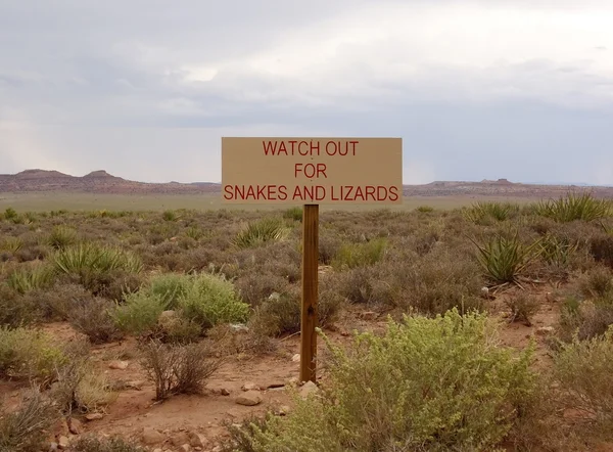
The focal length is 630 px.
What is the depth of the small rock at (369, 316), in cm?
813.3
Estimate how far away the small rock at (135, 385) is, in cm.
584.0
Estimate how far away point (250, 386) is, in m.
5.637
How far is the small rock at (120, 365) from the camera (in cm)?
649.6
